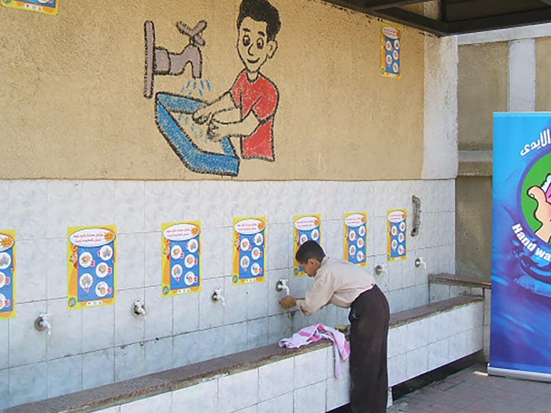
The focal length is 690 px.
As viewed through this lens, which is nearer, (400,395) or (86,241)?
(86,241)

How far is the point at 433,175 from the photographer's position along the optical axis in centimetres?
846

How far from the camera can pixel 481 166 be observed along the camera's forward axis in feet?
29.7

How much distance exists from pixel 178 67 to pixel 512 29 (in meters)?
5.60

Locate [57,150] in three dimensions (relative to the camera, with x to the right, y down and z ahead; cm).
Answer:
(-143, -37, 454)

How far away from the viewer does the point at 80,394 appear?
14.4 feet

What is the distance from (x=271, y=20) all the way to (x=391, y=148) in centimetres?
233

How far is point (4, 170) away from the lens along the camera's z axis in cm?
426

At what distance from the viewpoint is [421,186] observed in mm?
8262

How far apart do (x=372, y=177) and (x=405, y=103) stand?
3.63 ft

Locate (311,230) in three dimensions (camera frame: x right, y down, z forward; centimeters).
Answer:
(34, 23, 661)

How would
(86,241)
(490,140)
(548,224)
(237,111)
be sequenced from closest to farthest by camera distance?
(86,241), (237,111), (548,224), (490,140)

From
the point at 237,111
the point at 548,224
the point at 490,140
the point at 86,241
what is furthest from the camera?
the point at 490,140

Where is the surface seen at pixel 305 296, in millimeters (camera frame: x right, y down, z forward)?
(269, 812, 6204)

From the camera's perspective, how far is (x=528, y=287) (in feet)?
24.0

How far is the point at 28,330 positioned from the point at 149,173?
4.60 feet

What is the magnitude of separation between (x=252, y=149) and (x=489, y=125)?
447cm

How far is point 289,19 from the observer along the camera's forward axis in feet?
20.6

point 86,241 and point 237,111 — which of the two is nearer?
point 86,241

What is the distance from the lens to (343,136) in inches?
275

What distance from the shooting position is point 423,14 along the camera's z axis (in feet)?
26.6

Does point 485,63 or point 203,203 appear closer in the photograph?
point 203,203

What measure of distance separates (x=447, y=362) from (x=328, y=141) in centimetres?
284
